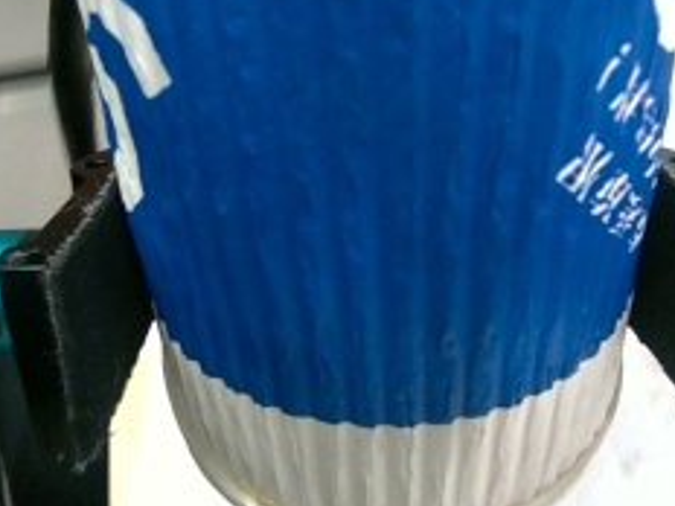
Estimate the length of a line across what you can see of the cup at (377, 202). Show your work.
Physical size ≈ 6.1 cm
Edge pixels: (126, 202), (650, 202)
Apparent size = 650 - 126 = 524 px
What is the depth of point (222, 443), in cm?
8.6
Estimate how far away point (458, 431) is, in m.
0.075
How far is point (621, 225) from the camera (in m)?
0.071
